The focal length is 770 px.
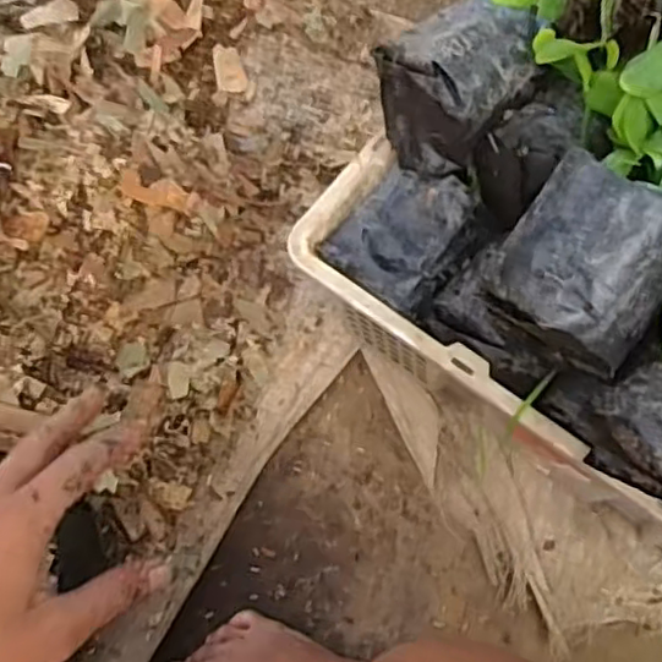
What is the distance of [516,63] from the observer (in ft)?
1.692

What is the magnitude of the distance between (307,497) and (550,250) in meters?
0.342

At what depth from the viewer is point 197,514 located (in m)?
0.667

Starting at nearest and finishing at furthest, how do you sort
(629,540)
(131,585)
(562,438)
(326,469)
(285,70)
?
(131,585), (562,438), (629,540), (326,469), (285,70)

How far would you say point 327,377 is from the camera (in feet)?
2.281

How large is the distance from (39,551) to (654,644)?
18.96 inches

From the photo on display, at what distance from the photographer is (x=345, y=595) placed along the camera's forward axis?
655 millimetres

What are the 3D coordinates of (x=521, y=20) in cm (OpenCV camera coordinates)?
(13.1, -21.3, 51.8)

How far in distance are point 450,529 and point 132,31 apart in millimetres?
559

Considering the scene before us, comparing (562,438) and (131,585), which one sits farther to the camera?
(562,438)

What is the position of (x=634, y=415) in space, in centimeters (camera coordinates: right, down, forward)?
(17.1, 4.8, 42.2)

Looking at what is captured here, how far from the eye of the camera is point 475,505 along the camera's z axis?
64.4 centimetres

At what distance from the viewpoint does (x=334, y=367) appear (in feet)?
2.279

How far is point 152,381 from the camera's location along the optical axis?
2.253 ft

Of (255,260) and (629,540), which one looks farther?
(255,260)

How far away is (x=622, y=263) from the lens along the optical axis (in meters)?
0.414

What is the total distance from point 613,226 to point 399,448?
319mm

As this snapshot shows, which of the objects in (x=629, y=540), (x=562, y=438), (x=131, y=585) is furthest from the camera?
(x=629, y=540)

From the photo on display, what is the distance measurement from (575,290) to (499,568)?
11.92 inches

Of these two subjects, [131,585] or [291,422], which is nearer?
[131,585]

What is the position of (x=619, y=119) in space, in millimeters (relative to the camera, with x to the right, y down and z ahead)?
(172, -126, 447)

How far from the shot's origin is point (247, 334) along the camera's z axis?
71.1 centimetres

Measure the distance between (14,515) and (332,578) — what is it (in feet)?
1.198
